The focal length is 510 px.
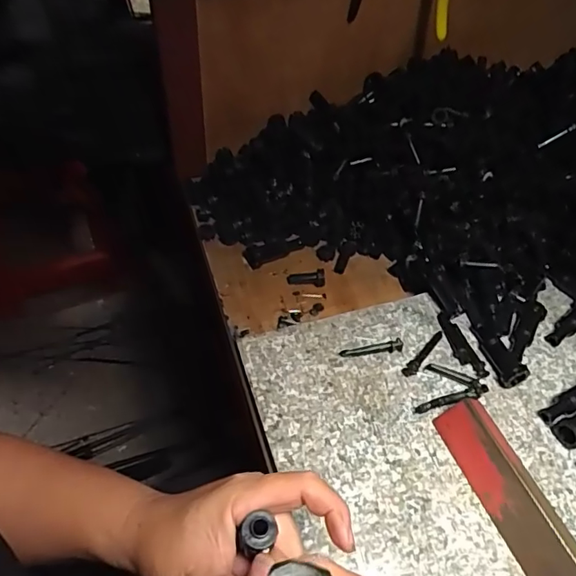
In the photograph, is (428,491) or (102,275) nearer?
(428,491)

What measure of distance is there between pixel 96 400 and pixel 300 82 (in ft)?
3.370

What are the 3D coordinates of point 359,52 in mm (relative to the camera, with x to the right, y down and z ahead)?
(85, -280, 595)

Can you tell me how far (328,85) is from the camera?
63.9 cm

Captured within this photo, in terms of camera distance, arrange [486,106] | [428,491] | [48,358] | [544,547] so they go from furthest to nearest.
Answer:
1. [48,358]
2. [486,106]
3. [428,491]
4. [544,547]

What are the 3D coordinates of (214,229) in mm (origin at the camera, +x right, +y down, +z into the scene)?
(-84, -67, 586)

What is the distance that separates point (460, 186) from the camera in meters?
0.544

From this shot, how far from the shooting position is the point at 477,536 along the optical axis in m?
0.370

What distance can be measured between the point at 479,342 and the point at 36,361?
1223 mm

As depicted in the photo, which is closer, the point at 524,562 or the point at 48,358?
the point at 524,562

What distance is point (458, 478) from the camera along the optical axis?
0.396 meters

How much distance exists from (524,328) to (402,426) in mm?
158

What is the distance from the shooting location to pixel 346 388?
17.32 inches

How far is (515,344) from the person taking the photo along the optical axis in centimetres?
47.5

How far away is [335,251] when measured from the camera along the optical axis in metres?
0.578

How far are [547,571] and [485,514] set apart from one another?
0.051m

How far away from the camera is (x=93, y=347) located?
4.633 feet

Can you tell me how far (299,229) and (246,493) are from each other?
13.98 inches

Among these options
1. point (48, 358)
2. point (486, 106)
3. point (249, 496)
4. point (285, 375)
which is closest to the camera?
point (249, 496)

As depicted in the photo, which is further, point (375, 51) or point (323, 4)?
point (375, 51)

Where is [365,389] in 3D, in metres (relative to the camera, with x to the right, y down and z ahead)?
(0.068, 0.088, 0.441)

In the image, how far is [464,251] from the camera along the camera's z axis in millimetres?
512

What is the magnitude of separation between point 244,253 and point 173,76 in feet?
0.836
